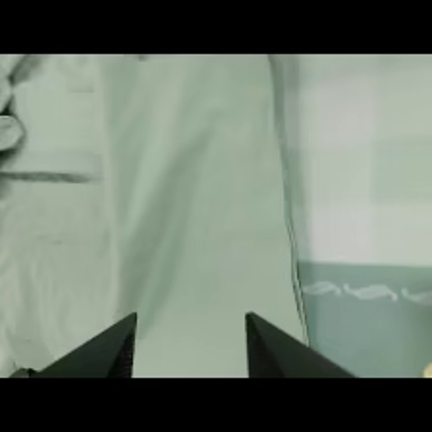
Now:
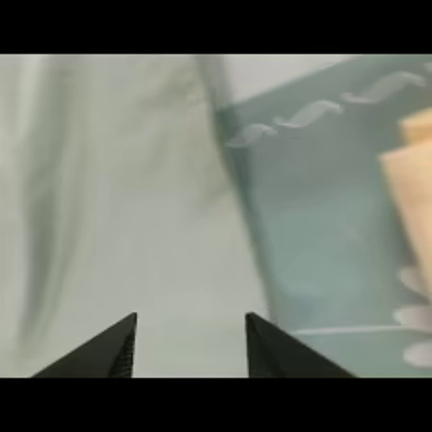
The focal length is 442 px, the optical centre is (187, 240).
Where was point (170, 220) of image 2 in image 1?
hidden
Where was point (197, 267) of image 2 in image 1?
hidden
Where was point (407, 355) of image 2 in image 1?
out of view
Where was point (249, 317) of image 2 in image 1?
on the gripper
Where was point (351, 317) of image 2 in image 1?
out of view
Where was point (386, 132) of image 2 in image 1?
out of view
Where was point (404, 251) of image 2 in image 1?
out of view
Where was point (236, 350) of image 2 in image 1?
out of view
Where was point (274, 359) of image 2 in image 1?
on the gripper
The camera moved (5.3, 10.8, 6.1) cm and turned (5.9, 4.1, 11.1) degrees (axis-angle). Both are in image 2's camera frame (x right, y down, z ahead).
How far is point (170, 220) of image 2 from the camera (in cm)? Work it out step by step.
In image 1: hidden, so can't triangulate
Estimated depth ≈ 29.1 cm
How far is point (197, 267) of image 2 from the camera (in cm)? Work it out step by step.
In image 1: hidden, so can't triangulate
Estimated depth ≈ 28.5 cm
